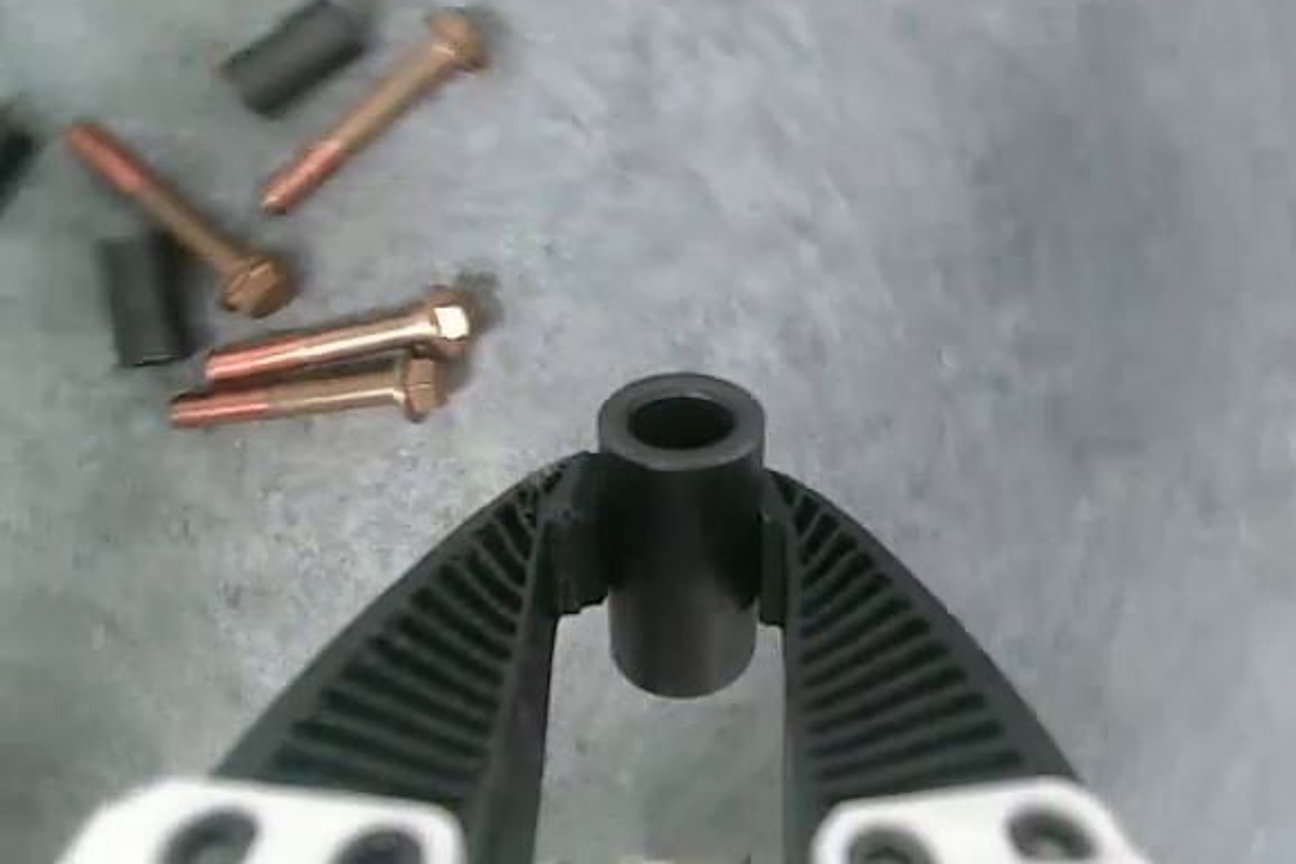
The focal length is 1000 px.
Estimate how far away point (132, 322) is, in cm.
26.4
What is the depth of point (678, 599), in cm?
12.1
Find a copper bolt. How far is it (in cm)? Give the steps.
Position in the image: (255, 277)
Endpoints: (68, 144), (279, 305)
Size in pixels = √((279 − 68)² + (305 − 144)²) = 265 px
Actual size ≈ 7.3 cm
Distance from the camera = focal length × actual size ÷ size in pixels = 1000 × 7.3 ÷ 265 = 27.5 cm
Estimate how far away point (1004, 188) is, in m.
0.287
